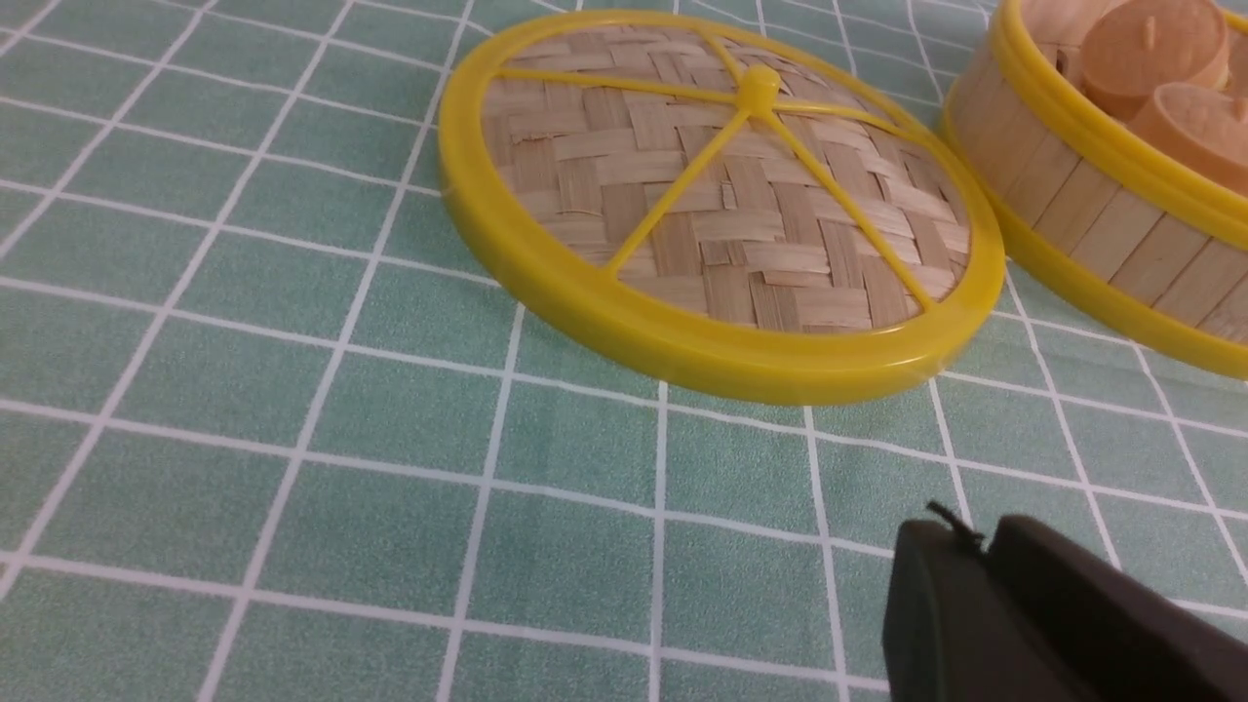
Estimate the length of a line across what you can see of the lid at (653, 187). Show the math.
Physical size ≈ 20.4 cm
Opposite edges: (439, 110), (992, 309)
Apparent size = √((992 − 439)² + (309 − 110)²) = 588 px
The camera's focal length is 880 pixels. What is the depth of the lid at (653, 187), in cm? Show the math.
Depth = focal length × physical size / apparent size = 880 × 20.4 / 588 = 30.5 cm
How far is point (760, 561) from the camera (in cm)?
23.4
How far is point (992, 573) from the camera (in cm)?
10.0
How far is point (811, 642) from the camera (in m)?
0.222
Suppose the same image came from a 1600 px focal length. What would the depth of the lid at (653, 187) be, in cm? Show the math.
Depth = focal length × physical size / apparent size = 1600 × 20.4 / 588 = 55.5 cm
